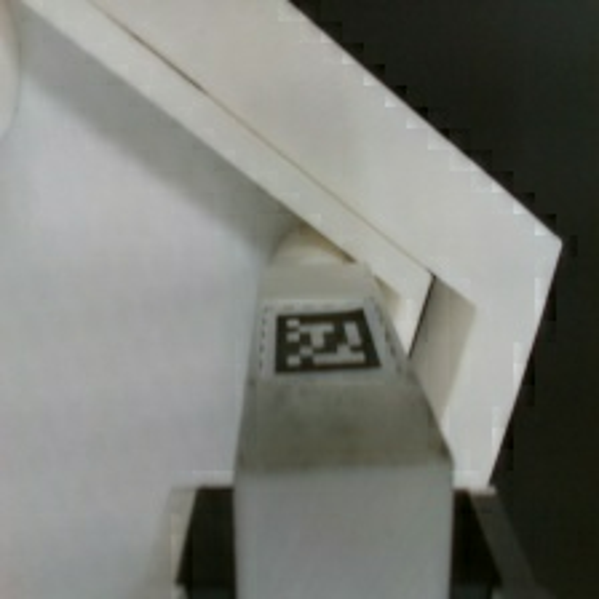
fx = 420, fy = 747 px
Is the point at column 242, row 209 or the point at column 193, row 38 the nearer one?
the point at column 193, row 38
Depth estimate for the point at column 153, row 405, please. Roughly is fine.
0.15 m
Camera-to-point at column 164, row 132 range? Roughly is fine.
0.14 m
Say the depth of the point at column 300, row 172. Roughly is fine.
0.11 m
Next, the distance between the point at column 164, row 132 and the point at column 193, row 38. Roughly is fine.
0.04 m
